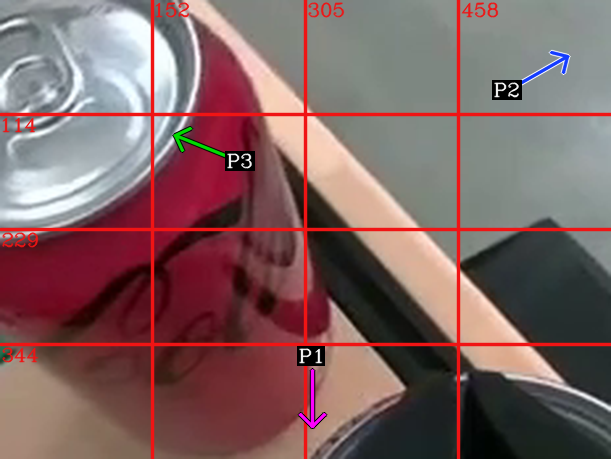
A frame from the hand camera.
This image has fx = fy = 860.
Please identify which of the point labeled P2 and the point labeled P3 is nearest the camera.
The point labeled P3
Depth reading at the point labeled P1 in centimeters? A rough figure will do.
23 centimetres
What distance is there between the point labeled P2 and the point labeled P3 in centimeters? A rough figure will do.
131 centimetres
